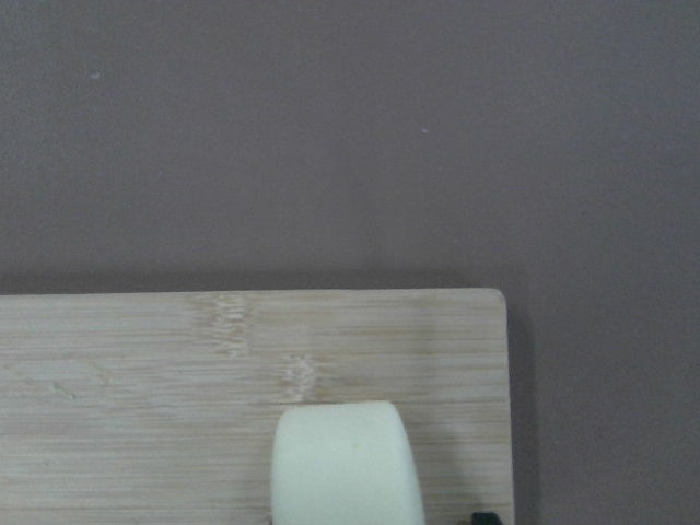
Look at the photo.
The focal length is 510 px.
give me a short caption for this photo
pale smooth object on a wooden board
How far is pixel 223,364 located from the point at pixel 346,464?
~0.049 m
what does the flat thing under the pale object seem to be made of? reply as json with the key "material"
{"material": "bamboo or wood"}
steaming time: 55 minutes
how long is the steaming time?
the steaming time is 55 minutes.
So how far away from us is the point at pixel 346,464 in this picture?
~0.130 m
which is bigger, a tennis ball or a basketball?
a basketball is bigger than a tennis ball.
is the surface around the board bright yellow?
no, it's a dull grey-brown
